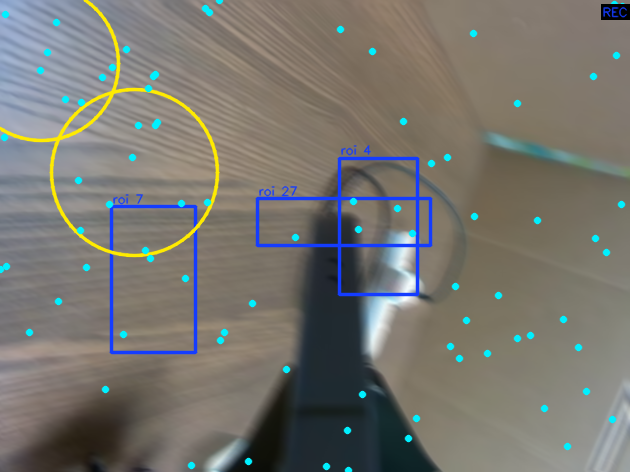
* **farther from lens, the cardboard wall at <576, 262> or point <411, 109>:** The cardboard wall at <576, 262>
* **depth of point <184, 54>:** 265 millimeters
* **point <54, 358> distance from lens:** 263 millimeters
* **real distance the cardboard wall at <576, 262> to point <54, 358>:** 919 millimeters
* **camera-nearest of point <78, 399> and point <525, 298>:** Point <78, 399>
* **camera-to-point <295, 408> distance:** 70 millimeters
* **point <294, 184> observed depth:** 402 millimeters
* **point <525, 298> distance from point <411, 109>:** 563 millimeters
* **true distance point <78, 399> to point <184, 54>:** 231 millimeters
